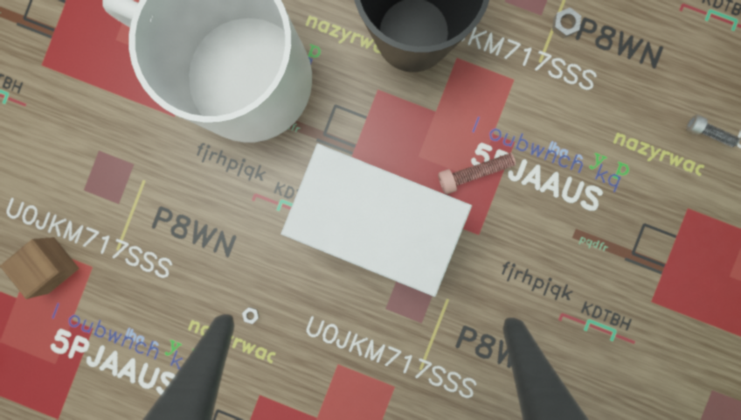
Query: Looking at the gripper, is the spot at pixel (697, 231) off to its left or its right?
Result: Hmm, right.
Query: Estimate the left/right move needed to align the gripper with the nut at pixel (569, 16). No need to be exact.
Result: About 13 centimetres to the right.
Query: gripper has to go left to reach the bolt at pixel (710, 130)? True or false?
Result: False.
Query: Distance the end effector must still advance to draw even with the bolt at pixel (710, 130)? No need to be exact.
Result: Estimated 26 centimetres.
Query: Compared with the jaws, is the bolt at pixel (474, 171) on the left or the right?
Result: Right, I think.
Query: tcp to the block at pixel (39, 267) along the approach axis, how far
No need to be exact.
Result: About 19 centimetres, forward only.
